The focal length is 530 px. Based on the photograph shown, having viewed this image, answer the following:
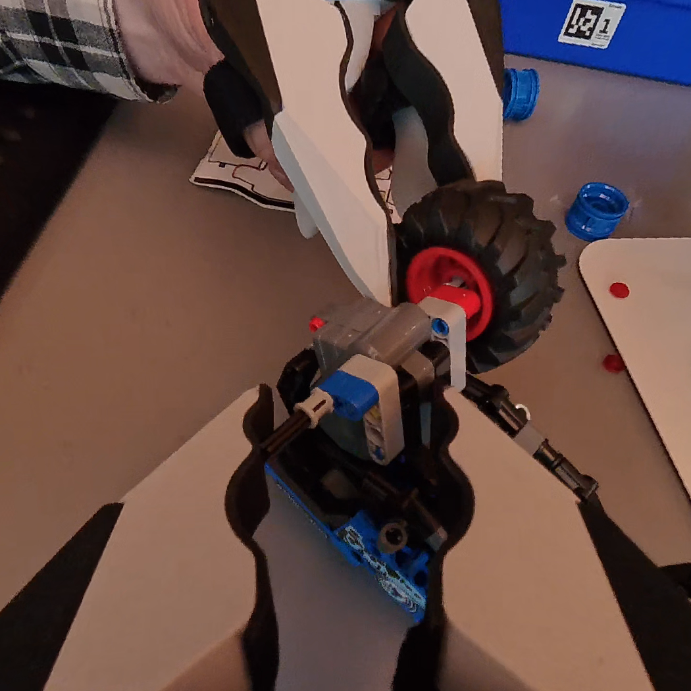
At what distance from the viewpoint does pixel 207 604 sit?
0.07m

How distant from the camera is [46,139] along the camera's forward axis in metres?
0.32

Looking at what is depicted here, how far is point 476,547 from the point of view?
7.8cm

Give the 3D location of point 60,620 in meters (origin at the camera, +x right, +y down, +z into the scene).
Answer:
(-0.038, 0.037, 0.066)

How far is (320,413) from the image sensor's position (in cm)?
12.8

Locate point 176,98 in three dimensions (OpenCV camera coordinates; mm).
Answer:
(-111, -156, 390)

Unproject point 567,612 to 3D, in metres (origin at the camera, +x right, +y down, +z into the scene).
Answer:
(0.031, 0.037, 0.067)

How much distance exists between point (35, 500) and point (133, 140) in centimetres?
23.8

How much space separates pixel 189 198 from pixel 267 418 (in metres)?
0.24

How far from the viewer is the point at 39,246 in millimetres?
292

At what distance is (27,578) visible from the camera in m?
0.18

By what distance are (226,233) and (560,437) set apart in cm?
20.9

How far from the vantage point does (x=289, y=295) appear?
0.952 ft

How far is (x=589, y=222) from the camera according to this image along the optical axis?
0.34 m

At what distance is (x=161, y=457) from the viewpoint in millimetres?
222
